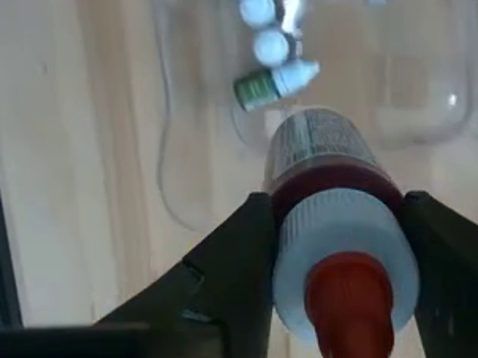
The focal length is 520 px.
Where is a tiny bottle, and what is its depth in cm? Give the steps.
Position in the image: (265, 86)
Edges: (236, 97), (319, 66)
Size in pixels = √((319 - 236)² + (97 - 66)²) = 89 px
Actual size ≈ 4.9 cm
Depth = focal length · actual size / size in pixels = 520 · 4.9 / 89 = 28.6 cm
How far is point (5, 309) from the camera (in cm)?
34.5
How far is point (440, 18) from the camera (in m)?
0.291
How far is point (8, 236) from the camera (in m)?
0.335
